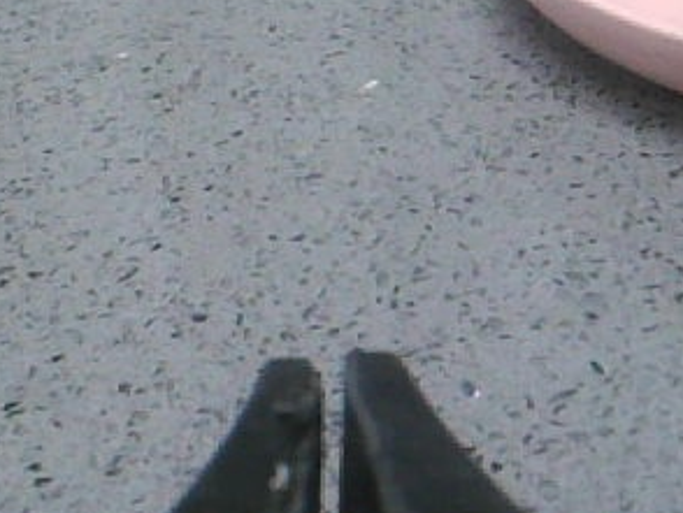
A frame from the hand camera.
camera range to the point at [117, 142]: 9.6 inches.
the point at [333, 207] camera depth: 8.8 inches.
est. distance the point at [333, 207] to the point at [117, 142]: 2.1 inches.
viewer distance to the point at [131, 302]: 8.0 inches.
